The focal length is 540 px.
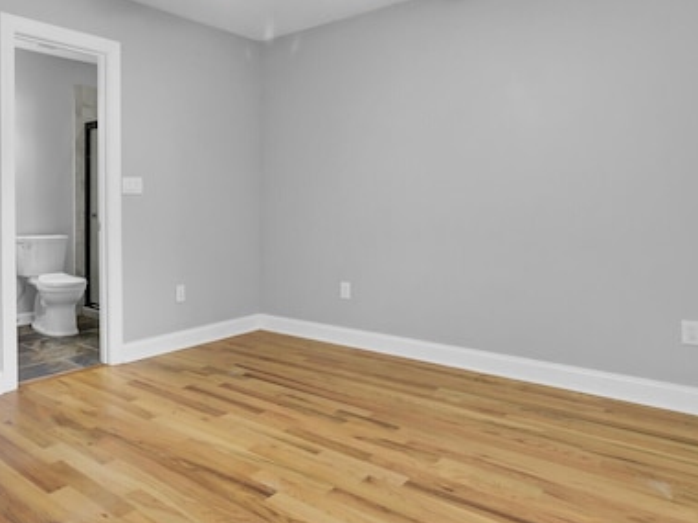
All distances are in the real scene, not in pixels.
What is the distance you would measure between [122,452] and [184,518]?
61 cm

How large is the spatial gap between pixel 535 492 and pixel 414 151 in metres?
2.37

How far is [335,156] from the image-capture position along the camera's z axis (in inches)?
168

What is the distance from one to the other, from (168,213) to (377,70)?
1.88 m

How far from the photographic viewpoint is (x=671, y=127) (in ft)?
10.2

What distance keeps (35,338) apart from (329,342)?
2.37m

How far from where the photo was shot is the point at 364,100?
4095 millimetres

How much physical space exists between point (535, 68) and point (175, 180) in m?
2.53

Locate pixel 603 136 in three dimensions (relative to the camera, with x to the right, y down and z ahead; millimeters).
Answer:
(1393, -715, 3281)

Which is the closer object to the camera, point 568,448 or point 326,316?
point 568,448

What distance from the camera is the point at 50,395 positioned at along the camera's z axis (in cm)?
290

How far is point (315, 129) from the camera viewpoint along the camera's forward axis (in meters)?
4.35

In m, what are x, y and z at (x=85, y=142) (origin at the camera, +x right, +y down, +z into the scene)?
(-2.63, -1.19, 5.00)

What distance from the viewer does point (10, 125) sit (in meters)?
2.80

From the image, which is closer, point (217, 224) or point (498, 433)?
point (498, 433)

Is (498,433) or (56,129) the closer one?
(498,433)

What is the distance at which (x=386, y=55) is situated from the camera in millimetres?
3955

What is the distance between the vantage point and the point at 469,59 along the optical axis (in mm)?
3647

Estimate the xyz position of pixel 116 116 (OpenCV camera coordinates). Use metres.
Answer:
(-1.57, -0.98, 3.41)

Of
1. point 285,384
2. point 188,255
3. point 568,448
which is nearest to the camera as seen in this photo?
point 568,448

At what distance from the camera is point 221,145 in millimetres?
4269

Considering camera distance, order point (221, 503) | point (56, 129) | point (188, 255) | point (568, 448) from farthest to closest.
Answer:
point (56, 129) > point (188, 255) > point (568, 448) > point (221, 503)

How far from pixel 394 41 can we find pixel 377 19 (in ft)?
0.75
